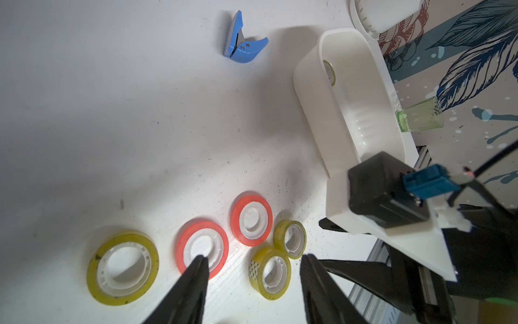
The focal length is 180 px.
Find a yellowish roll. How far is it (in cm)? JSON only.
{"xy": [117, 290], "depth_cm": 13.8}
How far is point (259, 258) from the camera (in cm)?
20.8
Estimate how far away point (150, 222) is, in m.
0.166
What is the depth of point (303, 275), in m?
0.091
